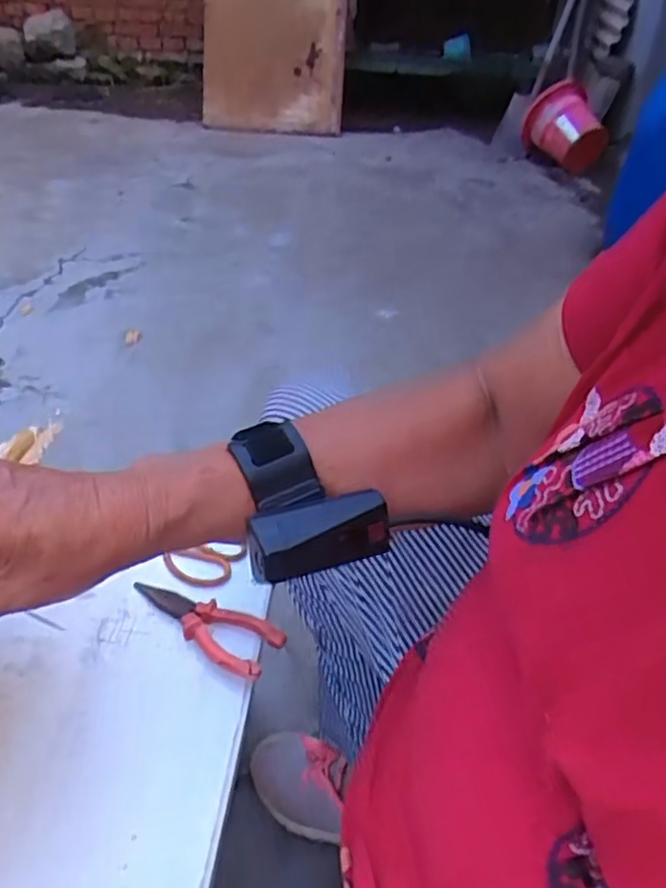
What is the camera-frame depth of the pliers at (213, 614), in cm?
59.5
